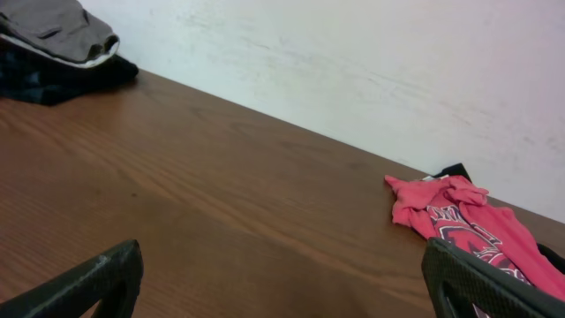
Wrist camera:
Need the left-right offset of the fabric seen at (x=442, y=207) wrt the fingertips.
25.8 centimetres to the right
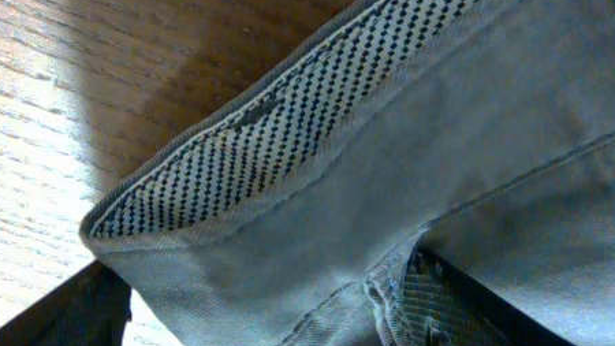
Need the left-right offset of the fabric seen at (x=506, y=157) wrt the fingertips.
4.6 centimetres to the right
